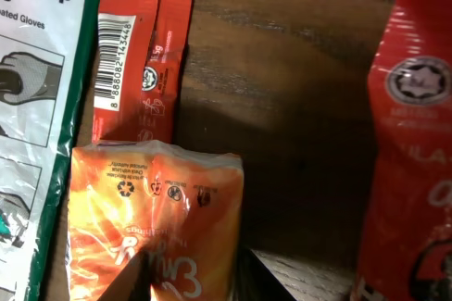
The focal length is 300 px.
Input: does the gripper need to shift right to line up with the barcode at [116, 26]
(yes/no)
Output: no
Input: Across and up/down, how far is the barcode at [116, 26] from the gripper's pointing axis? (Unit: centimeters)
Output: 2.4cm left, 7.2cm up
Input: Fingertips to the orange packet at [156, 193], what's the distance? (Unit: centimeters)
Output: 3.0cm
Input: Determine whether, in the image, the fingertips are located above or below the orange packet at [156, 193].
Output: below
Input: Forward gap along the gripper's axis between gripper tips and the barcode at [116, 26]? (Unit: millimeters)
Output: 43mm
